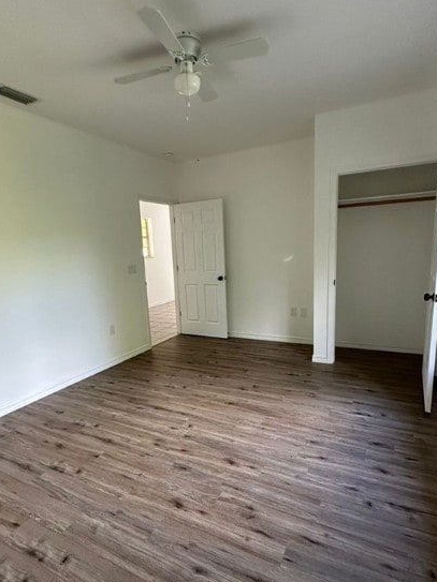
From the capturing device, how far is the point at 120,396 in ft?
10.9

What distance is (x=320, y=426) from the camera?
104 inches

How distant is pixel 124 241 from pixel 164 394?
2.11 metres

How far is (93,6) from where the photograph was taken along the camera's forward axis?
1.91 m

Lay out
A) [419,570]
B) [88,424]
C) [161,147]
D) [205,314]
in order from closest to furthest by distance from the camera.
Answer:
[419,570], [88,424], [161,147], [205,314]

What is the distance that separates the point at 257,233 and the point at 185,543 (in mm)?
3975

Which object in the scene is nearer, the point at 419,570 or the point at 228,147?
the point at 419,570

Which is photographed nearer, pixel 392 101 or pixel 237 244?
pixel 392 101

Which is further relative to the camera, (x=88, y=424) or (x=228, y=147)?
(x=228, y=147)

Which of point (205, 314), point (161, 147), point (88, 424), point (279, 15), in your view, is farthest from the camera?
point (205, 314)

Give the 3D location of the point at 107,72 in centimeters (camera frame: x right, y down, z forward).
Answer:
(-82, -160, 259)

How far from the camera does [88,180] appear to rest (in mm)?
3901

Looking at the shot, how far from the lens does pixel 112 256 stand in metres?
4.23

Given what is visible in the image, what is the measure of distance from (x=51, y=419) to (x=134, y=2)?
303 cm

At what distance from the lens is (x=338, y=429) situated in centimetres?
259

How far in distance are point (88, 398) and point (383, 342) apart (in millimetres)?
3590

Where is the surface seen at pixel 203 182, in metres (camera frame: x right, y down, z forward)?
(-0.24, -1.60, 5.21)

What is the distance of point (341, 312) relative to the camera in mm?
4564

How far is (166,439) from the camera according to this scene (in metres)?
2.52

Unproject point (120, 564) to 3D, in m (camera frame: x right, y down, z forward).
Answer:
(-0.46, 1.29, 1.49)

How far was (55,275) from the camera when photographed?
3.52 metres

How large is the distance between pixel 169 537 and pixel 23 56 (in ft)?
10.2

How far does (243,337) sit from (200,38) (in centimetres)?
380
